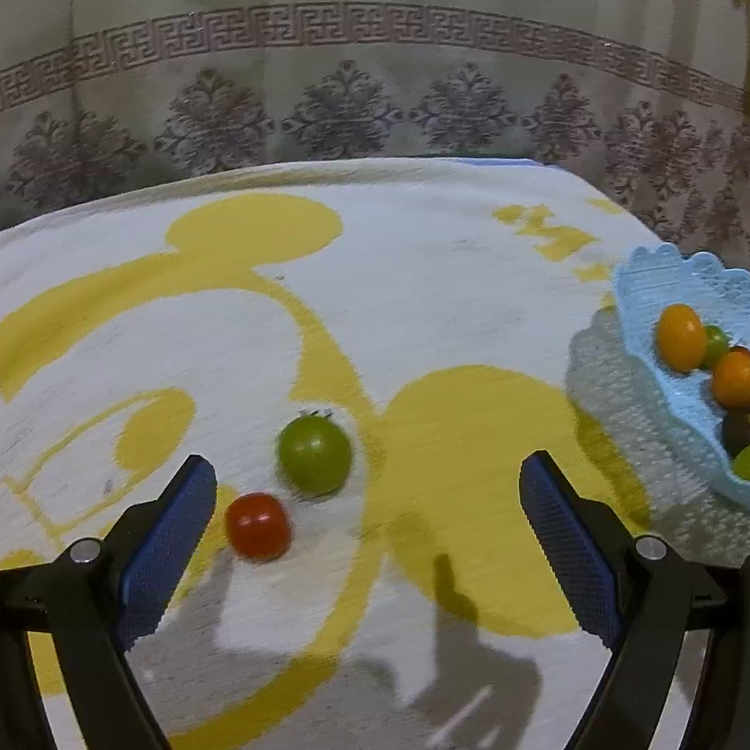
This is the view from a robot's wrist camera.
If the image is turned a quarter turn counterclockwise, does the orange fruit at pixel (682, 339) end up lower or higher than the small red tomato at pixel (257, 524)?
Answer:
Higher.
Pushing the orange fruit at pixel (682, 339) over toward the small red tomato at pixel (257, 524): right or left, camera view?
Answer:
Left.
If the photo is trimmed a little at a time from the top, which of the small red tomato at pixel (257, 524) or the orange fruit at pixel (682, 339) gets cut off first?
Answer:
The orange fruit.
